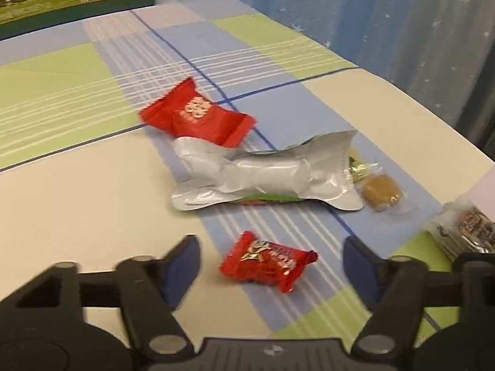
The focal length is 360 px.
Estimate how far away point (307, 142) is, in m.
0.21
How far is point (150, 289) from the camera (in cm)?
8.0
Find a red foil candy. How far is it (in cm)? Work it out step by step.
Pixel: (253, 259)
Edge pixels: (230, 251), (302, 273)
Apparent size = sqrt((302 - 230)**2 + (273 - 251)**2) = 75 px
Actual size ~ 3.6 cm
Depth = focal length * actual size / apparent size = 360 * 3.6 / 75 = 17.3 cm
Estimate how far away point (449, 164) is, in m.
0.26
